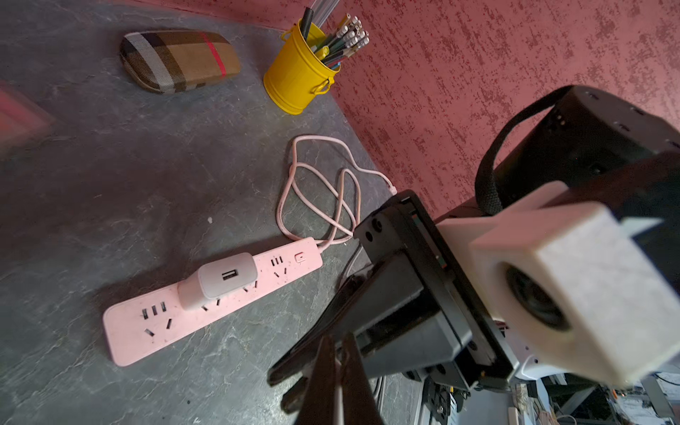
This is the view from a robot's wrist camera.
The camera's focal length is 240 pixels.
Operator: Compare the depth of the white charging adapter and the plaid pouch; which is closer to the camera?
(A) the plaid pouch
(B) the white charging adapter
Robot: B
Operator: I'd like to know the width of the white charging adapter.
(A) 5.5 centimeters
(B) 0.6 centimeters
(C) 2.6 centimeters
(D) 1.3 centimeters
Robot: C
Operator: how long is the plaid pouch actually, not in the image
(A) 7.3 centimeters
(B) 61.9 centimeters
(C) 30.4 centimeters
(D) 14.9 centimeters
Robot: D
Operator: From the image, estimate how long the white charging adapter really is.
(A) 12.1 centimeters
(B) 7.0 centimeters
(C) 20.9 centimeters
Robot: B
